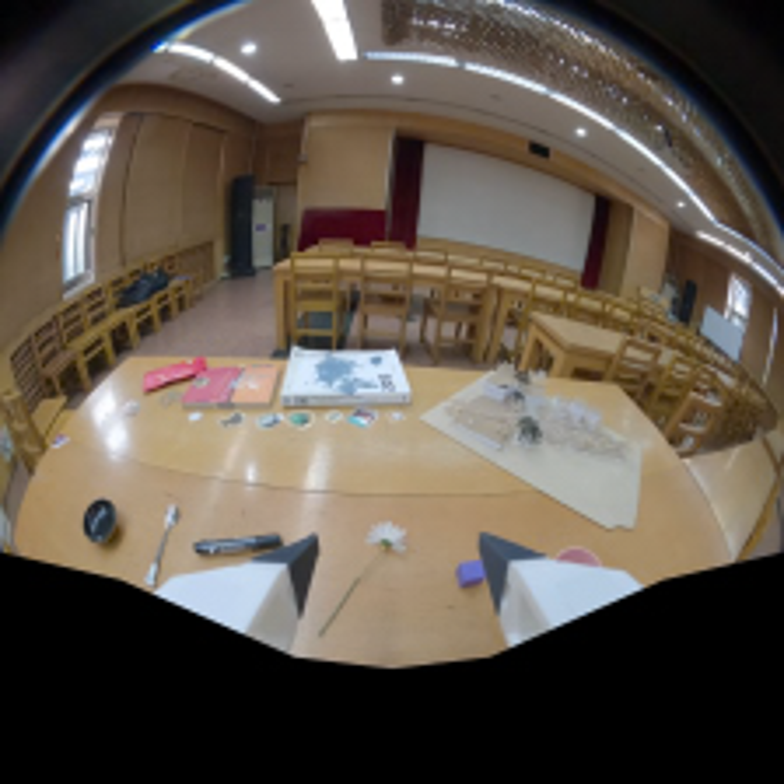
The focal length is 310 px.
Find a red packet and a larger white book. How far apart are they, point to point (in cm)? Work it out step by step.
Red packet: pixel (180, 372), depth ≈ 69.0 cm
Larger white book: pixel (313, 376), depth ≈ 69.5 cm
Offset in the image plane ≈ 39.7 cm
Depth offset = 69.5 − 69.0 = 0.5 cm
Total distance = √(offset in the image plane² + depth offset²) = √(39.7² + 0.5²) = 39.7 cm
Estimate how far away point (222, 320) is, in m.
3.033
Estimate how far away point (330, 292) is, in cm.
225.6
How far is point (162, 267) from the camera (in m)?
3.063
